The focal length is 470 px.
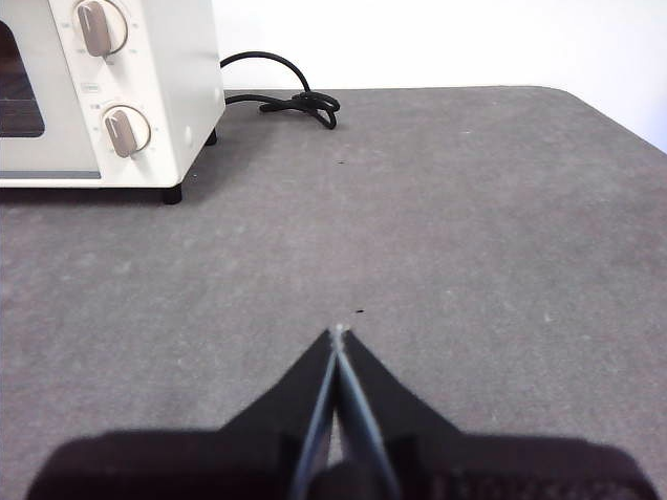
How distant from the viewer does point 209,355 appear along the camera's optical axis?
0.284 metres

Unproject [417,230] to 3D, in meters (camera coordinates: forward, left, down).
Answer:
(0.405, -0.073, -0.017)

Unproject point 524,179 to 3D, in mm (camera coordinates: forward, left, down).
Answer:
(486, -197, -73)

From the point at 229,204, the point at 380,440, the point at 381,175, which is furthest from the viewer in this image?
the point at 381,175

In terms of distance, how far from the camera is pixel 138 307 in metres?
0.320

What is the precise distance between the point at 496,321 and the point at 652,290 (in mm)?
125

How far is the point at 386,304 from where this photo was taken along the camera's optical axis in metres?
0.324

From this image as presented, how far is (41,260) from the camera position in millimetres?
363

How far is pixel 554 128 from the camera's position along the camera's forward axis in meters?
0.611

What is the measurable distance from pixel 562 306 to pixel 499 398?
0.333 ft

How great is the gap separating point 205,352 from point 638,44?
0.796 m

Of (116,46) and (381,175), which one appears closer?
(116,46)

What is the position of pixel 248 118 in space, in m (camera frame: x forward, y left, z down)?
(0.638, 0.115, -0.176)

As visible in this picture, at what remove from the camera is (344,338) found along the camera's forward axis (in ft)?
0.399

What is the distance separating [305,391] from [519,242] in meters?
0.338

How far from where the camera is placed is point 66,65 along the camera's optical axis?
0.350 m

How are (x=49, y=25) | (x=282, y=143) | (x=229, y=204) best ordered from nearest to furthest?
(x=49, y=25), (x=229, y=204), (x=282, y=143)

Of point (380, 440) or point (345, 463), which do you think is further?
point (345, 463)

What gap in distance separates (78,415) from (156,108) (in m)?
0.231

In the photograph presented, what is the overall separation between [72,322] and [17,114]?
184mm

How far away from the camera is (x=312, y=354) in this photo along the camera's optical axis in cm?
11.0

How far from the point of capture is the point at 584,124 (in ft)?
2.045

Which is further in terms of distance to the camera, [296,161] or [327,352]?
[296,161]
